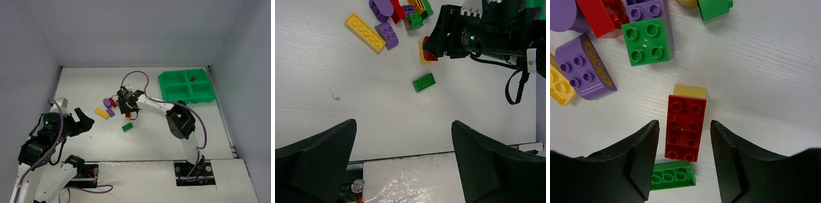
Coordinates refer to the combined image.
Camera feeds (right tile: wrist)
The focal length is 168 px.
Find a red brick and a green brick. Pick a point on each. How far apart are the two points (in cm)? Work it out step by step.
Red brick: pixel (685, 127), depth ≈ 14.6 cm
Green brick: pixel (673, 176), depth ≈ 19.9 cm
Offset across the image ≈ 7.0 cm
Depth offset = 19.9 − 14.6 = 5.3 cm
Straight-line distance = √(offset across the image² + depth offset²) = √(7.0² + 5.3²) = 8.8 cm
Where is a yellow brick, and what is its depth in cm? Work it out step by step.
Position in the image: (690, 90)
Opposite edges: (673, 89), (705, 93)
Span in the image = √((705 − 673)² + (93 − 89)²) = 32 px
Physical span ≈ 3.0 cm
Distance from the camera = focal length × physical span / span in the image = 168 × 3.0 / 32 = 15.8 cm
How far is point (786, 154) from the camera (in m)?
0.188
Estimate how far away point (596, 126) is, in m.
0.198
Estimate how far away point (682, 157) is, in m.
0.156
